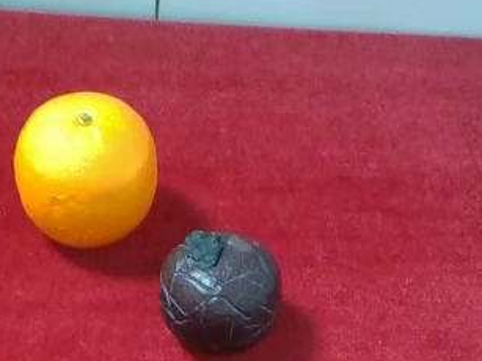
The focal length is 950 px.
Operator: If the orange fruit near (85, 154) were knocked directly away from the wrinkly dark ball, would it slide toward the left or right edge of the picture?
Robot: Left
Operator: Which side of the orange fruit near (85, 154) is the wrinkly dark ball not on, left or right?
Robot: Left
